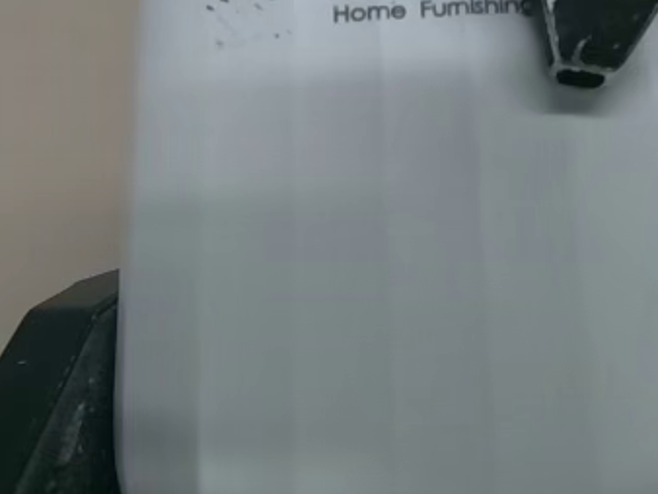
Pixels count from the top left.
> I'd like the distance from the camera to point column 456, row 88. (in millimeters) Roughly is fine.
67 millimetres
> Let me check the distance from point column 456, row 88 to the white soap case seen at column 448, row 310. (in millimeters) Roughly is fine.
20 millimetres
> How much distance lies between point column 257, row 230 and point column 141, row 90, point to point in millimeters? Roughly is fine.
21 millimetres
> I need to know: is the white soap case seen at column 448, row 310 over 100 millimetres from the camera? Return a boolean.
False
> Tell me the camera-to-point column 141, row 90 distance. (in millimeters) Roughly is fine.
76 millimetres
